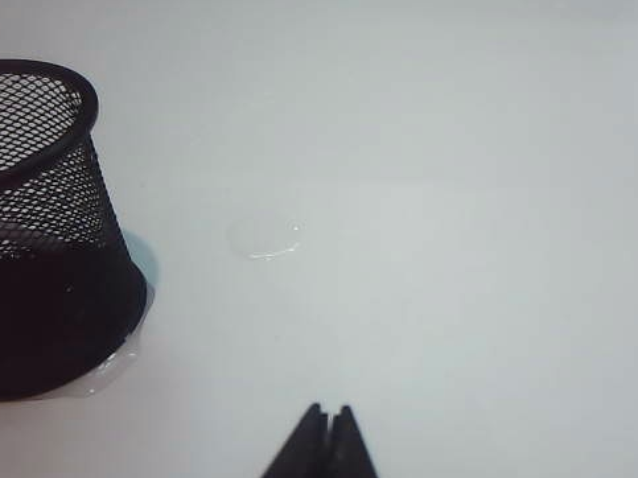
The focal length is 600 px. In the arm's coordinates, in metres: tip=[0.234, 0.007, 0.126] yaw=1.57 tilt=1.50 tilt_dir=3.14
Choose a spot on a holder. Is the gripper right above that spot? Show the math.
Holder: pixel (31, 239)
Going straight down, the gripper lands: below the image
Gap right in the image ≈ -0.113 m
Gap up in the image ≈ 0.100 m
Image right, in the arm's axes = (cos(yaw), sin(yaw)) = (cos(1.57), sin(1.57)) = (0.001, 1.000)
Image up, in the arm's axes = (-sin(yaw), cos(yaw)) = (-1.000, 0.001)
Move = gap right × image right + gap up × image up = -0.113 × (0.001, 1.000) + 0.100 × (-1.000, 0.001) = (-0.100, -0.113) m
Target = tip + move = (0.234, 0.007) + (-0.100, -0.113) = (0.134, -0.106) m
Length of the move = √((-0.100)² + (-0.113)²) = 0.151 m
Lined up (within 0.02 m)? 0.151 ≥ 0.02, so no
